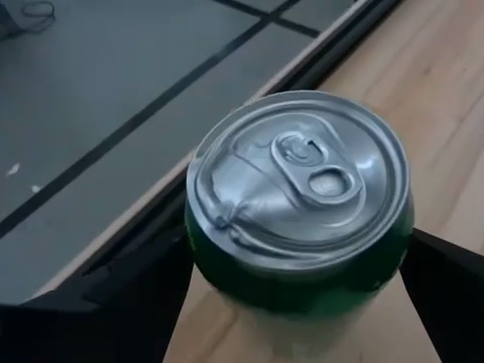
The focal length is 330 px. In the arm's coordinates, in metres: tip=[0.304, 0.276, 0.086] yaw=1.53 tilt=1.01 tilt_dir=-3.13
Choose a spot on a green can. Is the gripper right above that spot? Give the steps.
Green can: pixel (296, 197)
Where the gripper would land: (299, 241)
Offset right in the image ≈ -0.001 m
Offset up in the image ≈ -0.009 m (measured in the arm's xy plane; from this camera angle, the point appears above the landing spot)
Image right, in the arm's axes = (cos(yaw), sin(yaw)) = (cos(1.53), sin(1.53)) = (0.041, 0.999)
Image up, in the arm's axes = (-sin(yaw), cos(yaw)) = (-0.999, 0.041)
Move = offset right × image right + offset up × image up = -0.001 × (0.041, 0.999) + (-0.009) × (-0.999, 0.041) = (0.009, -0.001) m
New position = tip + move = (0.304, 0.276) + (0.009, -0.001) = (0.313, 0.275) m
Distance to move = √(0.009² + (-0.001)²) = 0.009 m
Lined up (within 0.02 m)? 0.009 < 0.02, so yes
